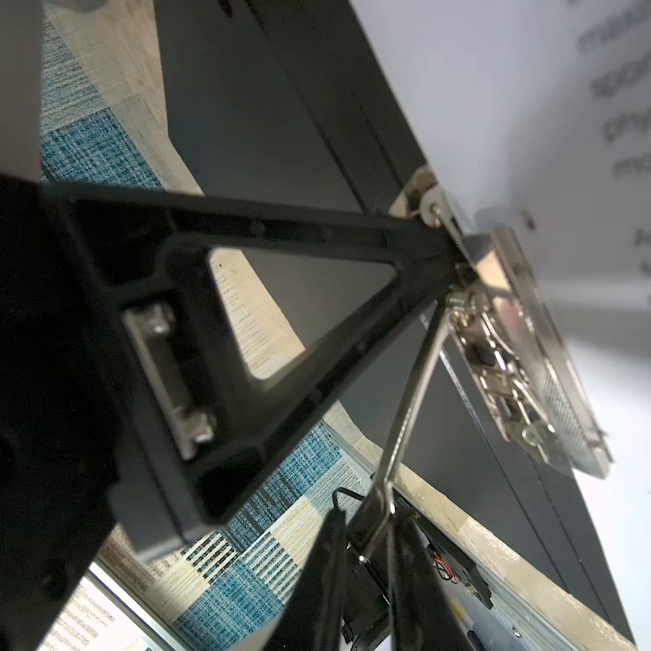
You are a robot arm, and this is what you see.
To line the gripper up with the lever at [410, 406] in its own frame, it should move 1.3 cm to the right and 2.4 cm up.
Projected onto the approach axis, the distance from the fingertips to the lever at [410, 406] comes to 1.8 cm.
